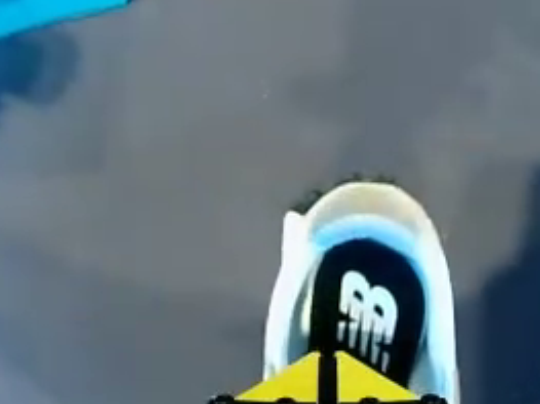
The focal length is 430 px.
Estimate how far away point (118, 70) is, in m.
0.299
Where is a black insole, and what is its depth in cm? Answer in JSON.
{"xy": [370, 306], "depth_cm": 20.3}
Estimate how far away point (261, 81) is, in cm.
29.6
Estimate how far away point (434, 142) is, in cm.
28.8
